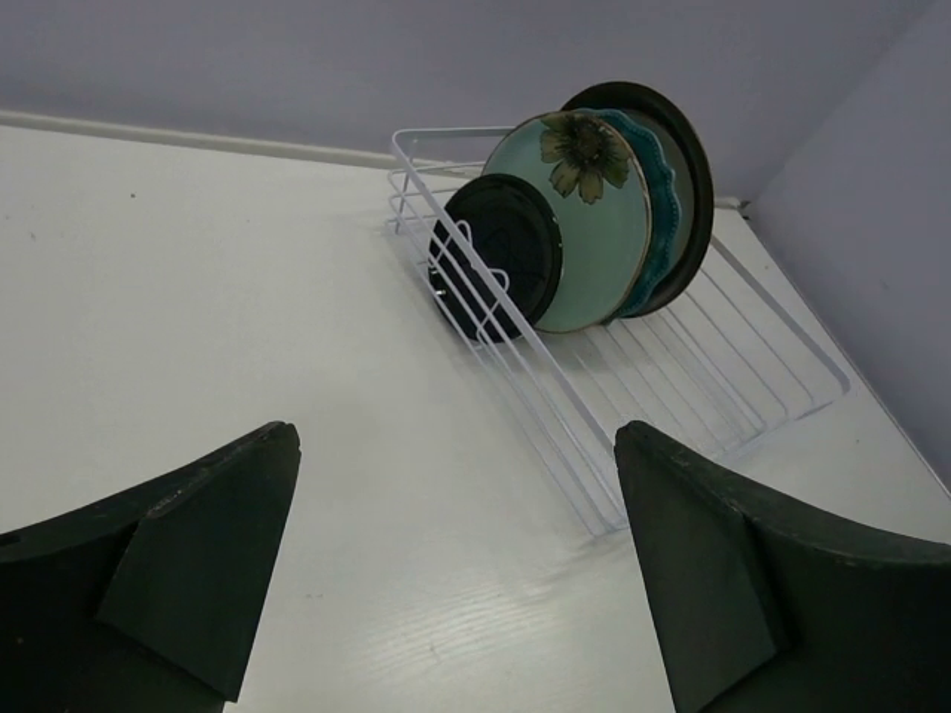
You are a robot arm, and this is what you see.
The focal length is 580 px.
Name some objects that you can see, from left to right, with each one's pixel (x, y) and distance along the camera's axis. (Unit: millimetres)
- small black plate: [514, 230], 506 mm
- green floral plate: [589, 176], 503 mm
- small black plate: [621, 95], 507 mm
- teal scalloped plate: [666, 210], 478 mm
- white wire dish rack: [722, 367], 679 mm

